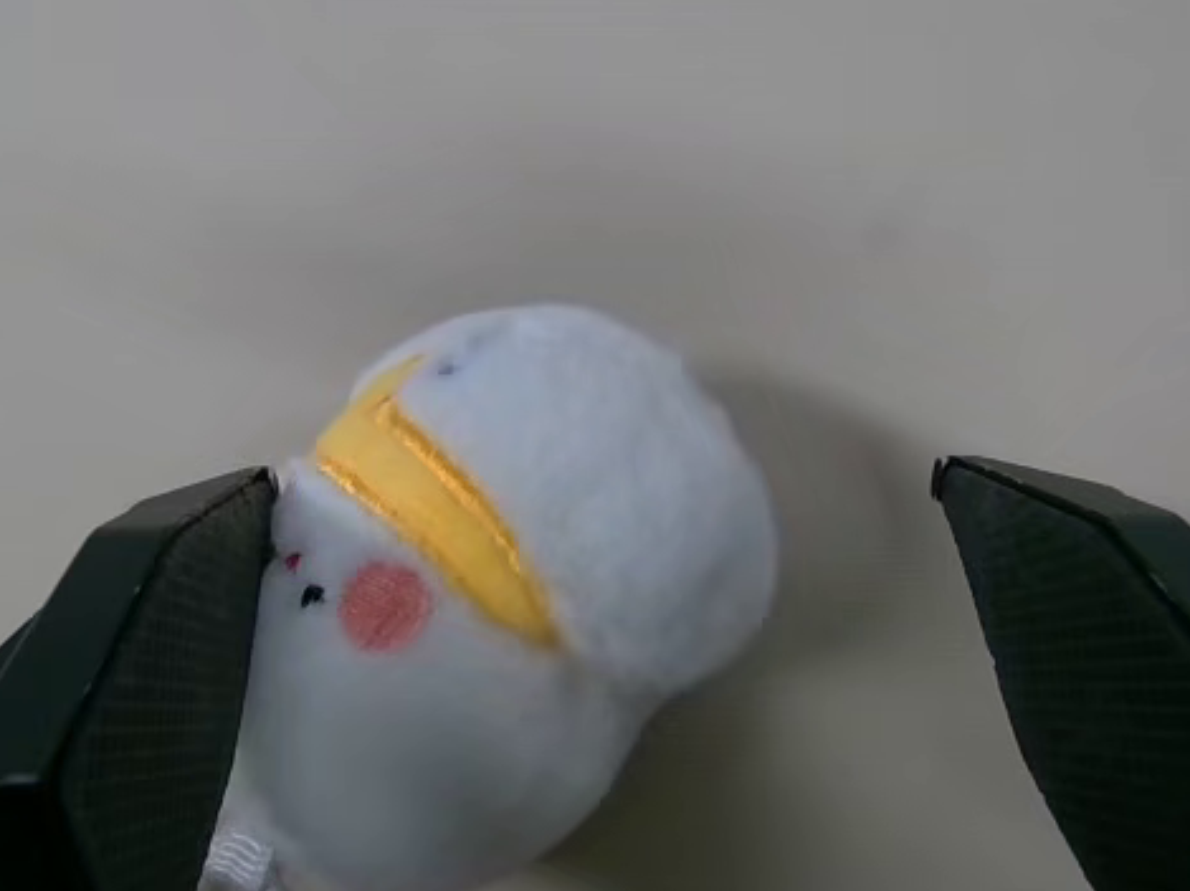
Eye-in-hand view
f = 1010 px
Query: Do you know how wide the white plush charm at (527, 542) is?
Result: 1.7in wide.
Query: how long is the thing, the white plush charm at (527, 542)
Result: close to 2.5in
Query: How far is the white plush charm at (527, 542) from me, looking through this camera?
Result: 3.7in or so.
